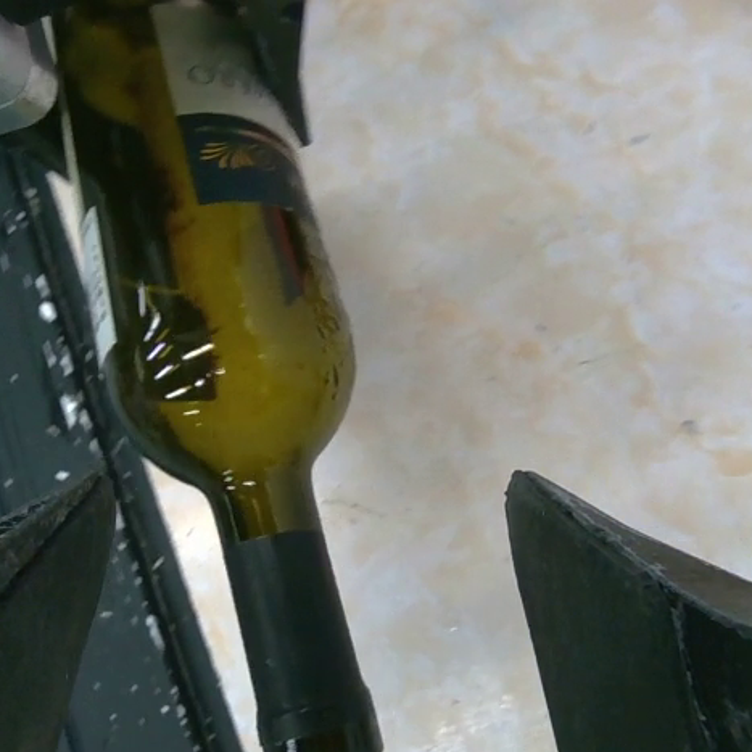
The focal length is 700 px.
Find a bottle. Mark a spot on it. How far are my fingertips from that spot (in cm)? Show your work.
Where the fingertips would meet: at (310, 487), depth ≈ 14.9 cm
Bottle: at (221, 321), depth ≈ 18.4 cm
Forward = object depth - fingertip depth = 18.4 - 14.9 = 3.5 cm
Right of the fingertips ≈ -2.4 cm
Down from the fingertips ≈ -3.9 cm
Straight-line distance = √(forward² + right² + down²) = √(3.5² + (-2.4)² + (-3.9)²) = 5.8 cm
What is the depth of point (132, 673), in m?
0.354
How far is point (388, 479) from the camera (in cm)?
35.6
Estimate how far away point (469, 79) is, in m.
0.389
